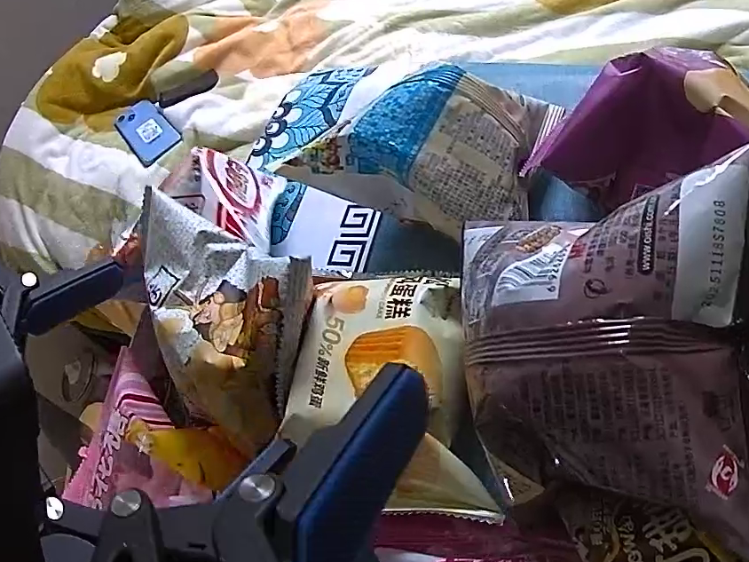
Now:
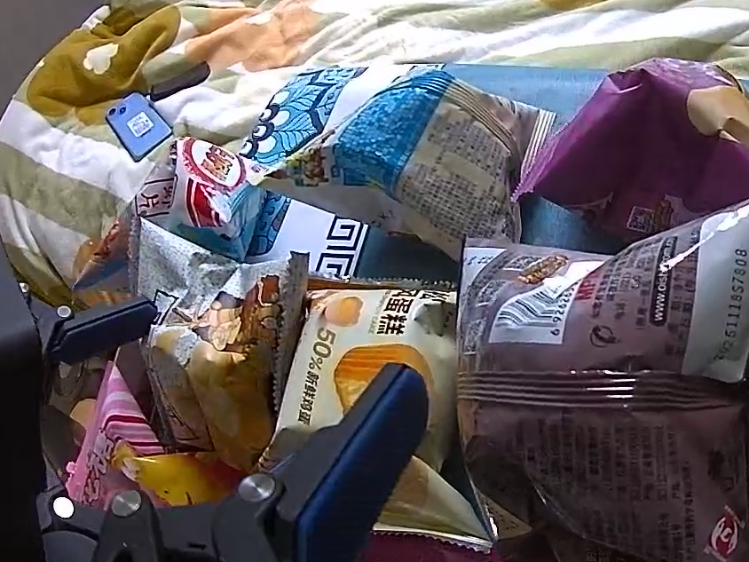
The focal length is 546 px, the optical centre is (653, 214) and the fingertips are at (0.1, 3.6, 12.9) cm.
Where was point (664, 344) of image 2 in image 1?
[652, 290]
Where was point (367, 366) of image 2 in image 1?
[376, 350]
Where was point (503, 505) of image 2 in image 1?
[514, 465]
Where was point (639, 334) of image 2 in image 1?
[628, 283]
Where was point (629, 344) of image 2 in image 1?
[619, 292]
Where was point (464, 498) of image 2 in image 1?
[472, 471]
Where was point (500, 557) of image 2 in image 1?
[509, 527]
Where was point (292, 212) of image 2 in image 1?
[307, 201]
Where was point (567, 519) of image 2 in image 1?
[573, 467]
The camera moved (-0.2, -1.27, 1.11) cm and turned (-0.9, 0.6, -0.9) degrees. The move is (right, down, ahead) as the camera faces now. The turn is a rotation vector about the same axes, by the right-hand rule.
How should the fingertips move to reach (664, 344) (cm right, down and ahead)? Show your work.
In image 1: (652, 290)
Lens distortion: small
With the camera's turn undone = (652, 290) rotated by (0.9, -0.6, 0.9) degrees = (645, 281)
Disparity in y = 281 - 344 = -63 px
Pixels from centre = 281 - 214 = 67 px
Depth = (focal length × move down - pixels from centre × move ahead) / disparity = (546 × (-1.27) - 67 × 1.11) / (-63) = (-693.42 - 74.37) / (-63) = -767.79 / (-63) = 12.2 cm
Right of the camera = (x - centre x) × depth / focal length = (664 - 653) × 12.2 / 546 = 0.2 cm
Down from the camera = (y - centre y) × depth / focal length = (344 - 214) × 12.2 / 546 = 2.9 cm
Offset = (right, down, depth) - fingertips = (0.2, 2.9, 12.2) - (0.1, 3.6, 12.9) = (0.1, -0.7, -0.7) cm
Between the fingers? yes
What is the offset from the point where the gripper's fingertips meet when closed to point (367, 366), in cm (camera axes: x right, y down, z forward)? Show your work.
In image 1: (376, 350)
Lens distortion: too large to triangulate
Depth ≈ 16.0 cm
Right of the camera ≈ -9.6 cm
Down from the camera ≈ 5.1 cm
Offset = (right, down, depth) - fingertips = (-9.6, 5.1, 16.0) - (0.1, 3.6, 12.9) = (-9.7, 1.5, 3.1) cm
Between the fingers? no
